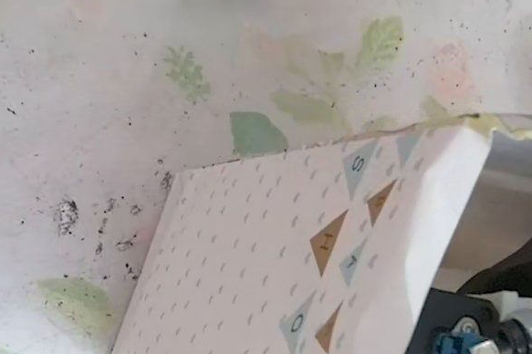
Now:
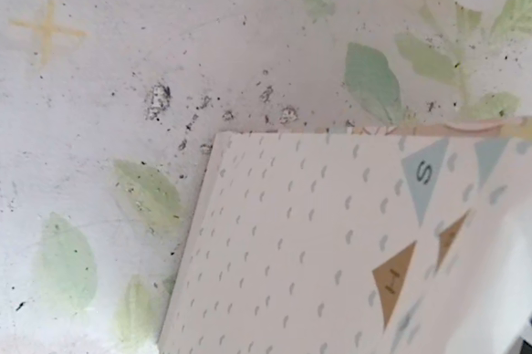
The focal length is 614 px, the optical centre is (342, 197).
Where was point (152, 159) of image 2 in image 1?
[74, 269]
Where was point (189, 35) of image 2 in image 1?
[81, 149]
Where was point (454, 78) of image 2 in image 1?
[333, 116]
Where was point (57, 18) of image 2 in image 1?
out of view
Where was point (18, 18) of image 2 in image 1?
out of view
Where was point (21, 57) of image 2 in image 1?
out of view
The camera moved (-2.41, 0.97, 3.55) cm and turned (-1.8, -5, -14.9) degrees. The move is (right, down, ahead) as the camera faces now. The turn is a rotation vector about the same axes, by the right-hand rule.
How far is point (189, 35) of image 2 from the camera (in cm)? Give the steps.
In image 1: (81, 149)
Lens distortion: small, but non-square pixels can throw off triangulation
Depth by eye ~ 31.7 cm
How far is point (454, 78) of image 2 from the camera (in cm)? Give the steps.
In image 1: (333, 116)
Lens distortion: small, but non-square pixels can throw off triangulation
Depth by eye ~ 37.6 cm
